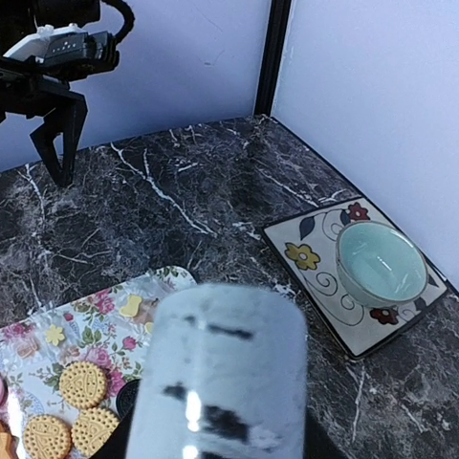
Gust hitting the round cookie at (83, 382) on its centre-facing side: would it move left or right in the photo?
left
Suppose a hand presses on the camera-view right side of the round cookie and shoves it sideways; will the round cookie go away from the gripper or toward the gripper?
away from the gripper
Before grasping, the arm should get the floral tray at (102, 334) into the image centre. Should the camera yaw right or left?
left
